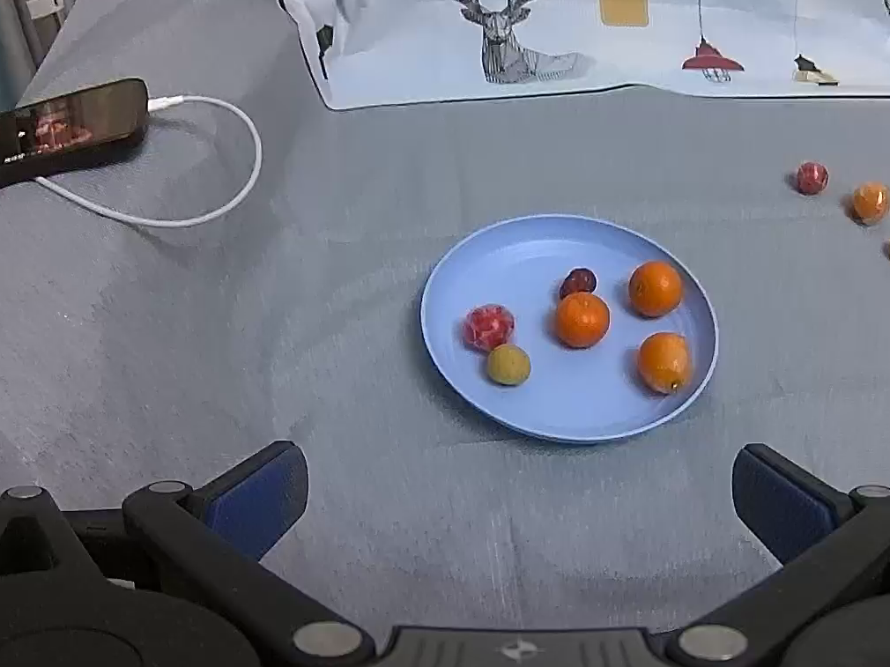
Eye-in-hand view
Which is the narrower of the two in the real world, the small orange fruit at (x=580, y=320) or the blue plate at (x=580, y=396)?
the small orange fruit
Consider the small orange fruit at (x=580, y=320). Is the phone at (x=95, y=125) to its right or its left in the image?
left
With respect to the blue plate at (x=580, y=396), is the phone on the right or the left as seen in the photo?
left
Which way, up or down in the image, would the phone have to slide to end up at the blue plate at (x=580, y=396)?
down
